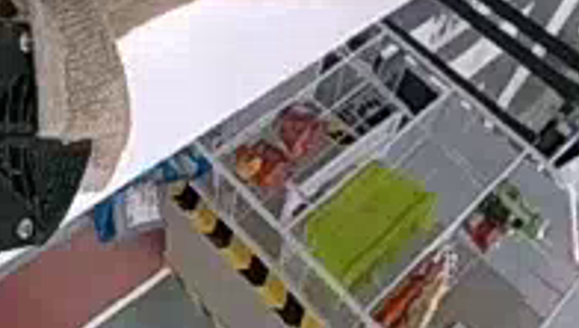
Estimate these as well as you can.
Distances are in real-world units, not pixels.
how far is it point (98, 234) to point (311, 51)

About 1.83 m.

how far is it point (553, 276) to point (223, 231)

About 1.19 m.

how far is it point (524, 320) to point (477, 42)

About 2.54 m.

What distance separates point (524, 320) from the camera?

About 2.29 m.

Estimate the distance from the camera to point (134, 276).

About 2.96 m.

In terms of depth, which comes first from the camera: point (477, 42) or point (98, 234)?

Point (98, 234).

